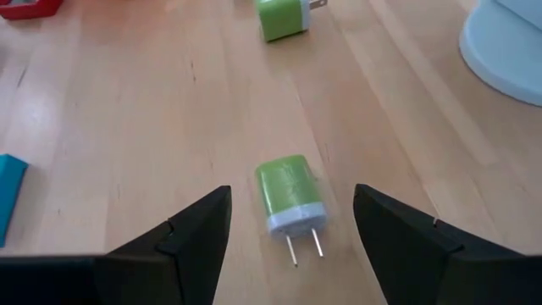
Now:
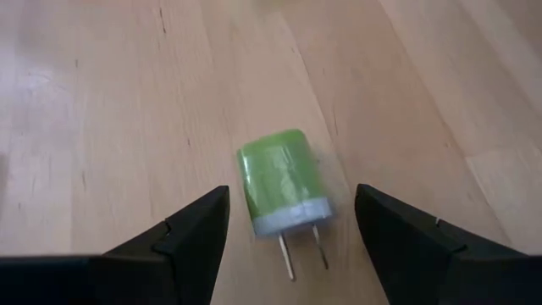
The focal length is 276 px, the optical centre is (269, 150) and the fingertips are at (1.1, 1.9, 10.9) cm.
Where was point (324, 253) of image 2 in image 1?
[321, 247]
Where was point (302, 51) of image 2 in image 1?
[303, 101]
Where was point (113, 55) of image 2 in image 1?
[151, 95]
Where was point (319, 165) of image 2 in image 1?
[316, 182]
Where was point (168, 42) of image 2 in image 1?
[197, 88]
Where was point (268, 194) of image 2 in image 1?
[276, 200]
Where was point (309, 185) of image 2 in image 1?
[309, 193]
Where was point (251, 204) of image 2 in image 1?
[264, 207]
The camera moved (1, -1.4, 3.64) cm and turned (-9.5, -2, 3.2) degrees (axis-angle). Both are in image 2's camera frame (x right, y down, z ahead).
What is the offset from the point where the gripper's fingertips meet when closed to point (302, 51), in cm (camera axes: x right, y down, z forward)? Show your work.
Same point in image 1: (303, 101)
Lens distortion: small
Without the rotation = (303, 101) rotated by (9.5, 2, -3.2) degrees = (310, 49)
Shift in x = 310 - 302 = 8 px, too small to triangulate
Depth by eye ≈ 14.5 cm
Right of the camera = (x - centre x) · depth / focal length = (302 - 269) · 14.5 / 276 = 1.7 cm
Down from the camera = (y - centre y) · depth / focal length = (51 - 150) · 14.5 / 276 = -5.2 cm
Offset = (right, down, depth) - fingertips = (1.7, -5.2, 14.5) - (1.1, 1.9, 10.9) = (0.6, -7.1, 3.6) cm
Between the fingers? no
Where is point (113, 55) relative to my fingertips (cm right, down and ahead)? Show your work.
Same point in image 1: (151, 95)
Lens distortion: small
Without the rotation = (151, 95) rotated by (9.5, 2, -3.2) degrees = (153, 53)
Shift in x = 153 - 113 = 40 px
Pixels from centre = 153 - 269 = -116 px
Depth = (focal length · move right - pixels from centre · move ahead) / shift = (276 · 1 - (-116) · 3.64) / 40 = (276 - (-422.24)) / 40 = 698.24 / 40 = 17.5 cm
Right of the camera ≈ -10.1 cm
Down from the camera ≈ -6.0 cm
Offset = (right, down, depth) - fingertips = (-10.1, -6.0, 17.5) - (1.1, 1.9, 10.9) = (-11.2, -7.9, 6.6) cm
Between the fingers? no
